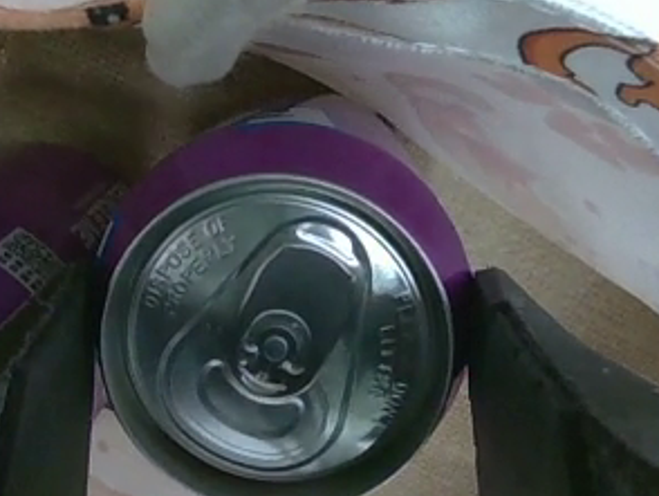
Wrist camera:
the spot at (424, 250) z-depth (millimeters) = 134
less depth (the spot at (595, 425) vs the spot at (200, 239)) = spot at (595, 425)
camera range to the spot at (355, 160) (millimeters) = 138
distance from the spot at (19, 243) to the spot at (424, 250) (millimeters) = 73
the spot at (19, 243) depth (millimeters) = 155
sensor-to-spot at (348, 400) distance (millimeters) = 137
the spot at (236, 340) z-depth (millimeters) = 134
